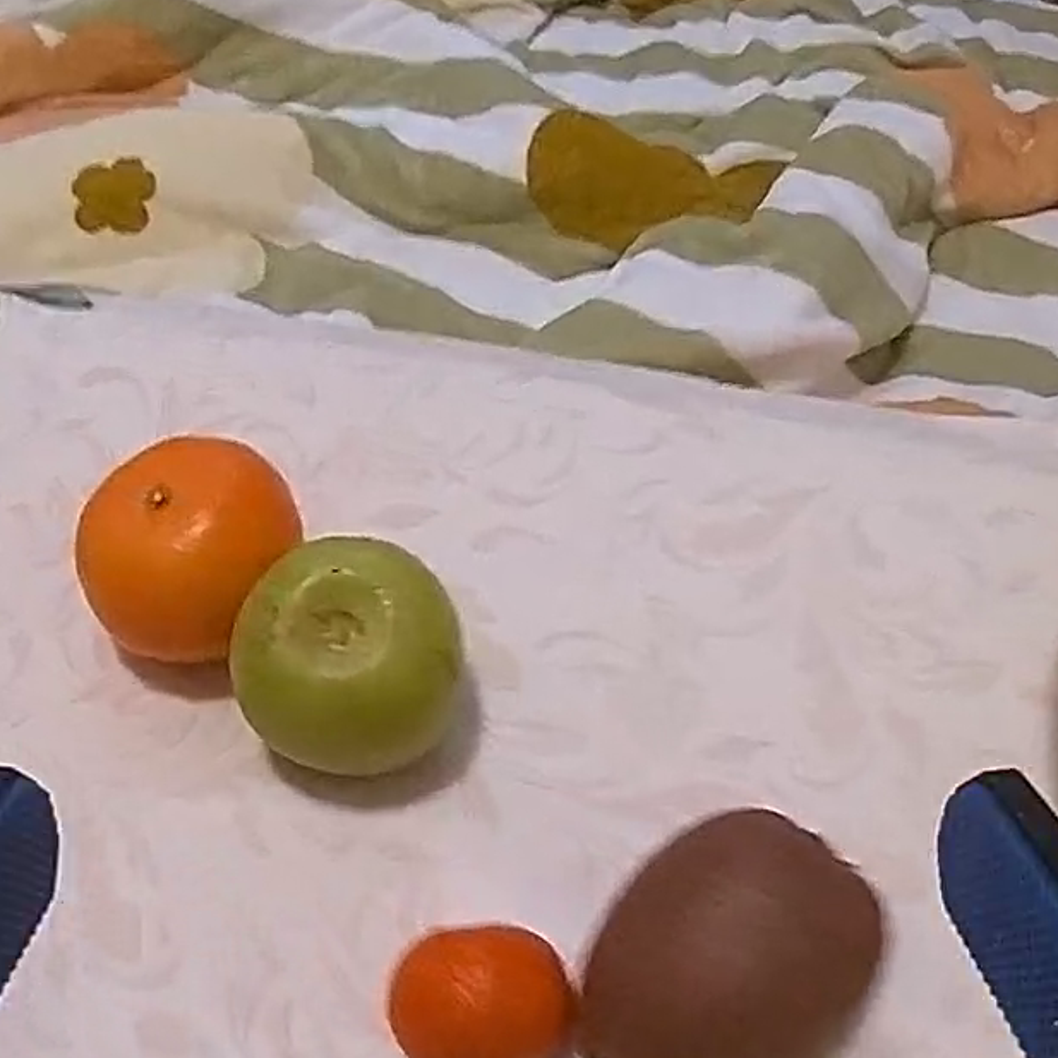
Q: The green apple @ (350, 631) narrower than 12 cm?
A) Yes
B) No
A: A) Yes
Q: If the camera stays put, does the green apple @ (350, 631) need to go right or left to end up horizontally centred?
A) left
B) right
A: B) right
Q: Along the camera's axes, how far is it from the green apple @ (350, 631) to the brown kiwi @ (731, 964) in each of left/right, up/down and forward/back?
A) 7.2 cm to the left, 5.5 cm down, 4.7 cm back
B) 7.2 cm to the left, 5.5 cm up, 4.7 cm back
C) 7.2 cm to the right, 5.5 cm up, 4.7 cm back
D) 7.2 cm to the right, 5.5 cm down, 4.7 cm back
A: D) 7.2 cm to the right, 5.5 cm down, 4.7 cm back
